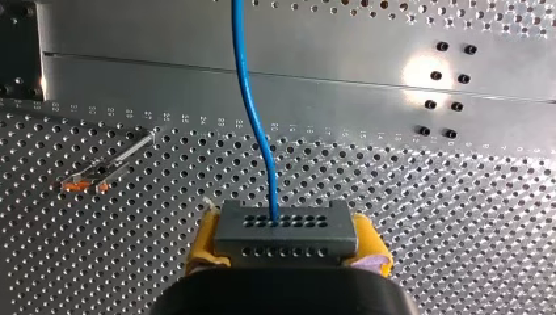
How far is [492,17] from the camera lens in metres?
0.407

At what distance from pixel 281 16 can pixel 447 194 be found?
0.278 meters

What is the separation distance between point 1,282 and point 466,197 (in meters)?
0.581

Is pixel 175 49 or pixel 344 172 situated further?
pixel 344 172

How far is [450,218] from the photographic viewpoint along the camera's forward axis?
0.476m

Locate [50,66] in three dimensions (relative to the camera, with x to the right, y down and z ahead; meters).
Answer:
(-0.242, -0.108, 0.419)

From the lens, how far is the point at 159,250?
48.5 cm

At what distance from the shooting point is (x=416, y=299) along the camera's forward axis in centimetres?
51.1

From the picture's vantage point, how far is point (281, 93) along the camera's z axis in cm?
42.9

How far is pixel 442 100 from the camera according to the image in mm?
433

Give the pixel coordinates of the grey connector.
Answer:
(285, 231)

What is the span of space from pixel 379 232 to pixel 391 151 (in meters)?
0.103

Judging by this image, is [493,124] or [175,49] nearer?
[175,49]

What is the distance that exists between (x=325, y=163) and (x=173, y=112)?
0.590 feet

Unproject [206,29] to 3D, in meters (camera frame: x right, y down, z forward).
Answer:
(-0.075, -0.143, 0.409)

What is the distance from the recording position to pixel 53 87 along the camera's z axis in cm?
42.5

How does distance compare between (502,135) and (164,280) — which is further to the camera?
(164,280)

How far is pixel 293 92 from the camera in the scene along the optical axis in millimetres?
429
